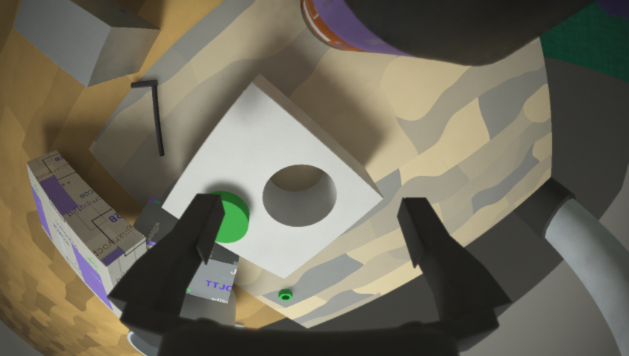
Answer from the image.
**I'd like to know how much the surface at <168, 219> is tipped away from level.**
90 deg

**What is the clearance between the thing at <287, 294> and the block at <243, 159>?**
0.07m

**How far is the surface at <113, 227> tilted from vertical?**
0 deg

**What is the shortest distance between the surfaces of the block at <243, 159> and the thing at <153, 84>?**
0.02m

